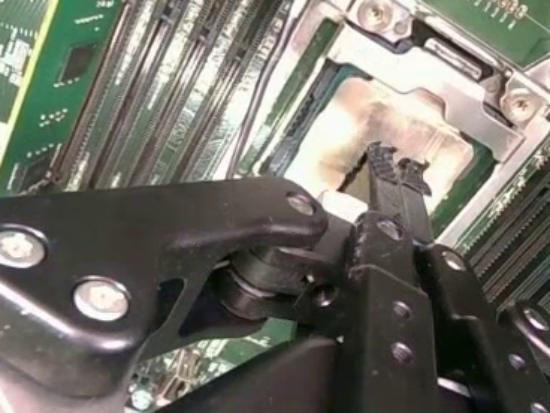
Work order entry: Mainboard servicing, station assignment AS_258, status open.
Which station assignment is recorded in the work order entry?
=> The recorded station assignment is AS_258.
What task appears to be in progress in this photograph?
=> Robotic work on a circuit board
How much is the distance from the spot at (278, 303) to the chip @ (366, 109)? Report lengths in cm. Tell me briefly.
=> 6.8 cm
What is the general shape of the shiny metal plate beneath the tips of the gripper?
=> The plate is roughly rectangular with rounded or notched corners.
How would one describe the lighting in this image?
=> Bright, with strong reflections on metal
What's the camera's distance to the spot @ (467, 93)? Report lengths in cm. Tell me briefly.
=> 15.2 cm from the camera.
